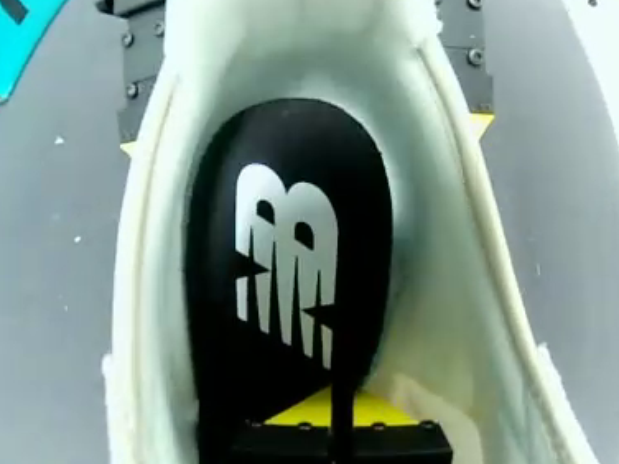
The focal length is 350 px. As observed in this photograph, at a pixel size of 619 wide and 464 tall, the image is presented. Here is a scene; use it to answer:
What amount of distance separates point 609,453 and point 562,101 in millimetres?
230

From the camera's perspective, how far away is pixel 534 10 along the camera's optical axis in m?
0.19

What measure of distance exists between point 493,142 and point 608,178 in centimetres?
9.4

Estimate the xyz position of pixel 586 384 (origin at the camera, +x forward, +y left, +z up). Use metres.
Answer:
(0.130, -0.151, -0.080)

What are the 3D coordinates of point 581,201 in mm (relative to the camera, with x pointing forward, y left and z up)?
(152, -153, 22)

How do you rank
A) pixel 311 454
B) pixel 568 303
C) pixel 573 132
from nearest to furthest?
pixel 311 454
pixel 568 303
pixel 573 132

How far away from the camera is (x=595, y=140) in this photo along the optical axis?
0.533ft

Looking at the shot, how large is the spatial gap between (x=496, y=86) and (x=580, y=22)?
17.0 cm

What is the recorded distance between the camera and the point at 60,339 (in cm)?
13.2

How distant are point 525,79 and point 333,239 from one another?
0.17 m

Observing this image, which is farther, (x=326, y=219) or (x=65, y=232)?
(x=65, y=232)

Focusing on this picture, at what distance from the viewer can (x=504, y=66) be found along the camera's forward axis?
16.9cm

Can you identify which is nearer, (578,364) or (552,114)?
(578,364)

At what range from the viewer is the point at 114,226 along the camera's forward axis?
144mm

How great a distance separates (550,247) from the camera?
14.6 centimetres

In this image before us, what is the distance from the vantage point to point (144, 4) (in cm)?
9.4

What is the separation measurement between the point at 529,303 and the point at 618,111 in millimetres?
183

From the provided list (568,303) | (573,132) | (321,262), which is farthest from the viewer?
(573,132)

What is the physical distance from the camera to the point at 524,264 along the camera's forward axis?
0.14m

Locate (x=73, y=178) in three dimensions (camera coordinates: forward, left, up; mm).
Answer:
(148, 123, 31)

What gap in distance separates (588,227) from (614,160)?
0.07 meters

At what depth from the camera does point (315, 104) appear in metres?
0.11
